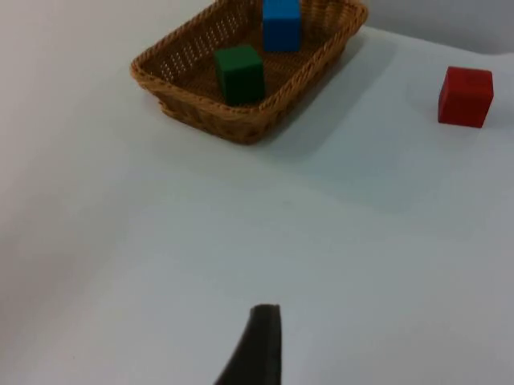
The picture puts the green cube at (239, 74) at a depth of 57.8 centimetres.
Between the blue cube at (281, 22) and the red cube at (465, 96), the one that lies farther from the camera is the blue cube.
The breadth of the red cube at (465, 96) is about 6.0 centimetres.
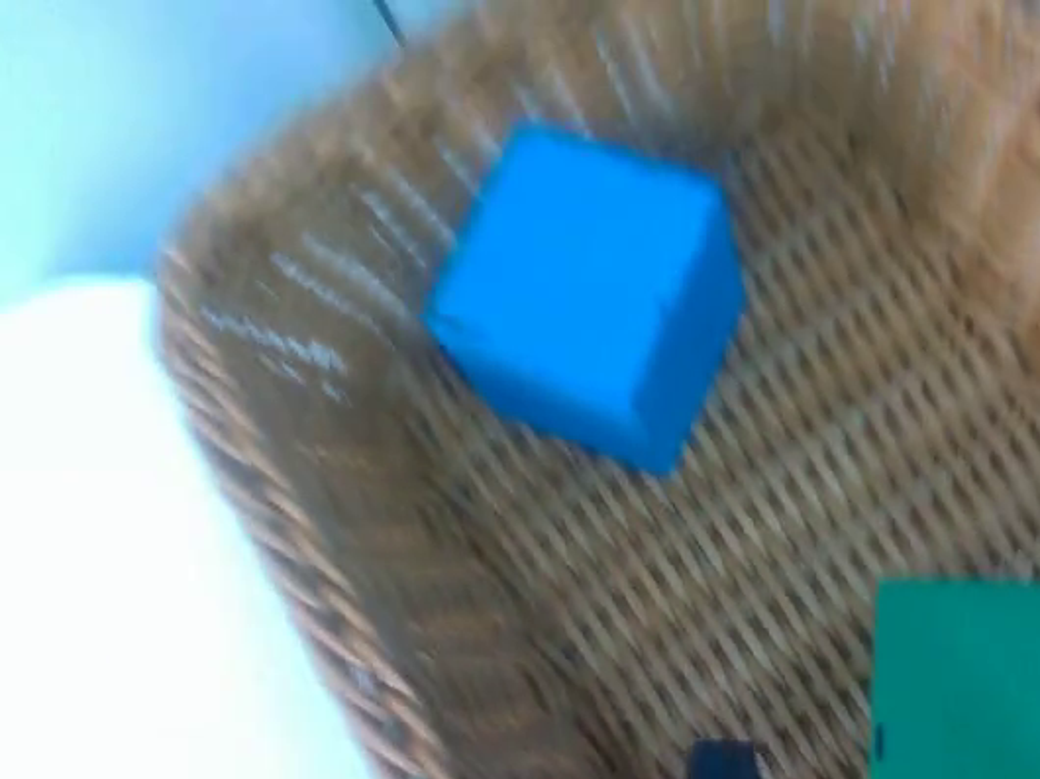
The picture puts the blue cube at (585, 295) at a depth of 25.0 centimetres.
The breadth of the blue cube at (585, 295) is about 6.9 centimetres.
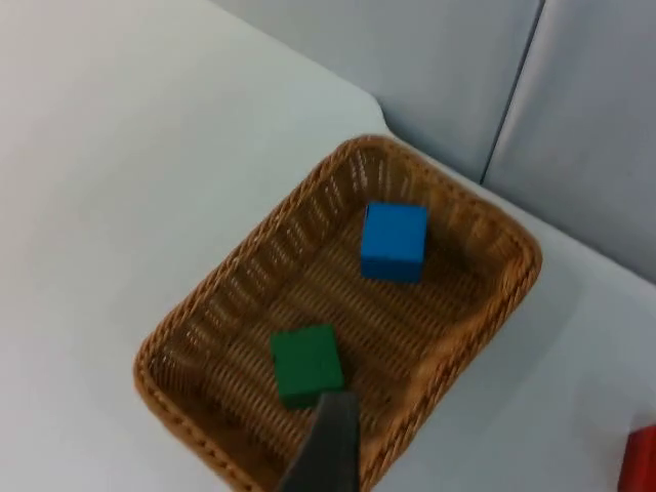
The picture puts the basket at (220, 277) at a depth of 48.9 centimetres.
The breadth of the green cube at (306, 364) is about 4.8 centimetres.
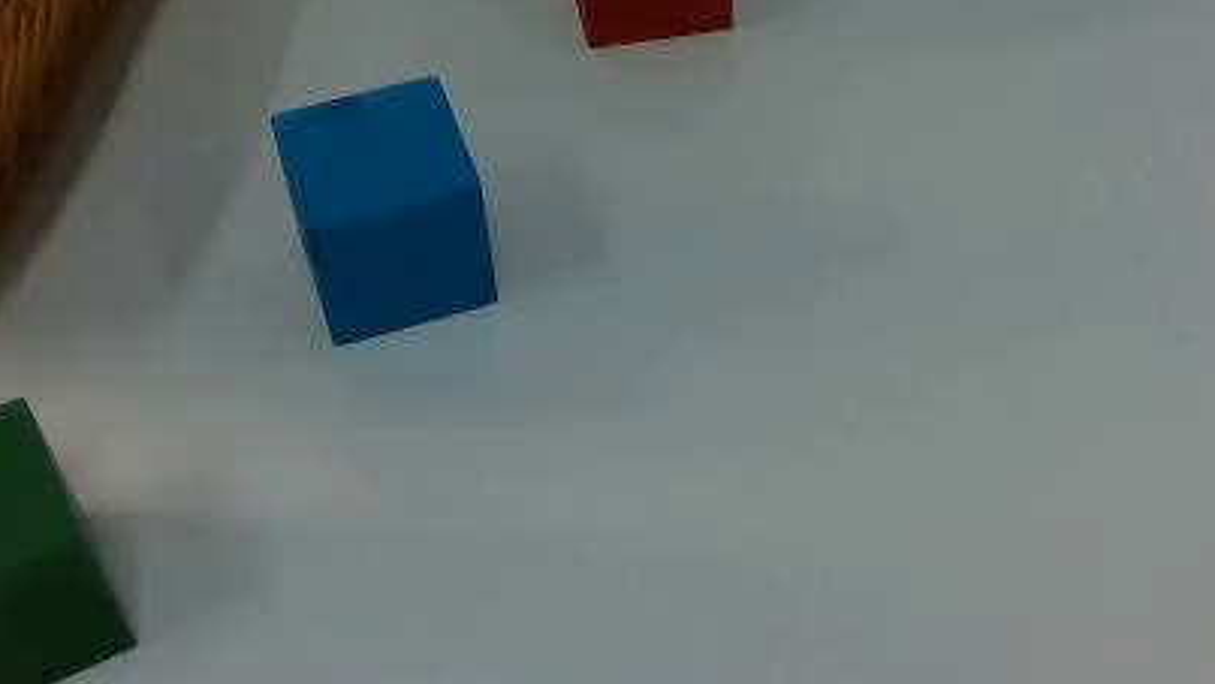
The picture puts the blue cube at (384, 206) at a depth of 49.7 centimetres.
